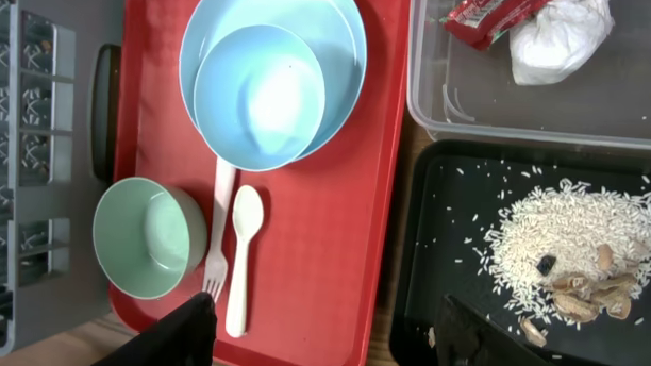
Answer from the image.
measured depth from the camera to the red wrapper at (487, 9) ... 249mm
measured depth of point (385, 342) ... 314mm
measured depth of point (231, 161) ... 299mm
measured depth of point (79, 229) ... 362mm
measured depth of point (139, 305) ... 395mm
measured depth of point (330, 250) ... 323mm
